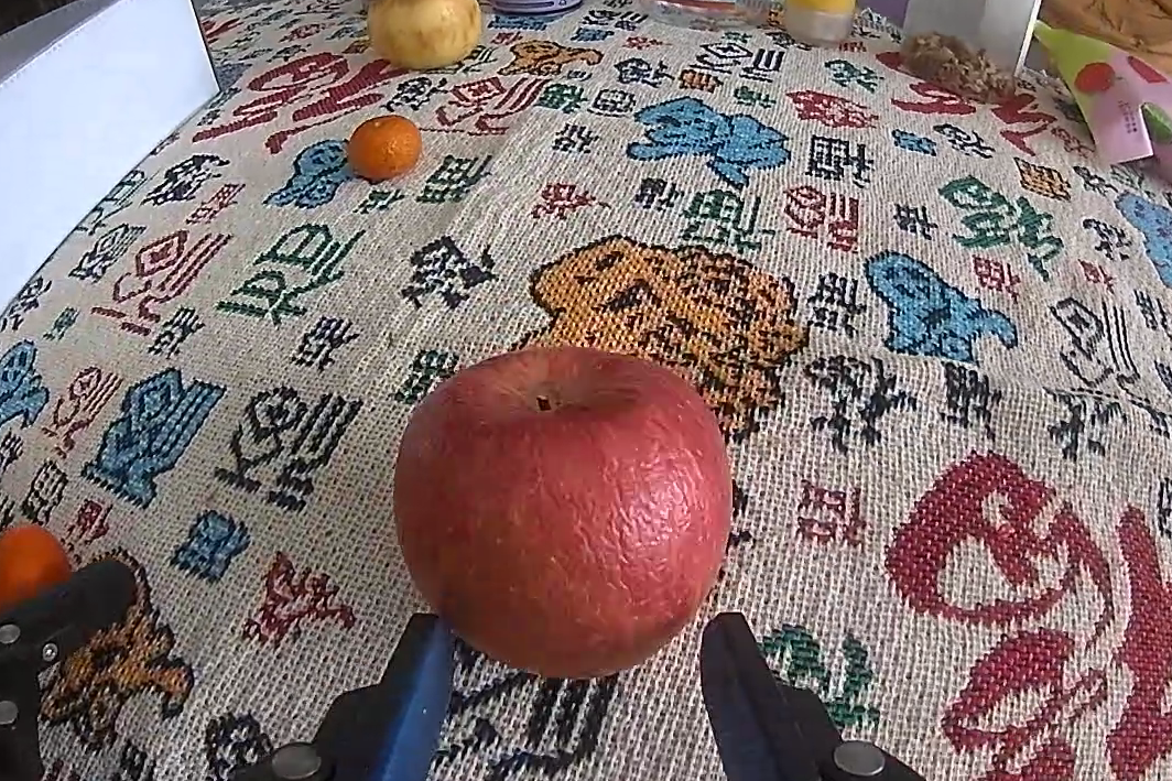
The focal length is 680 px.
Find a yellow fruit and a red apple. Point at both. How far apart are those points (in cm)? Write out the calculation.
Yellow fruit: pixel (431, 20), depth ≈ 30.0 cm
Red apple: pixel (560, 487), depth ≈ 10.6 cm
Difference across the image ≈ 24.7 cm
Depth difference = 30.0 - 10.6 = 19.4 cm
Total distance = sqrt(difference across the image^2 + depth difference^2) = sqrt(24.7^2 + 19.4^2) = 31.4 cm
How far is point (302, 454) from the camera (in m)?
0.181
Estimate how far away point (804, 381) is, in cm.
18.2
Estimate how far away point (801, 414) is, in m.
0.179
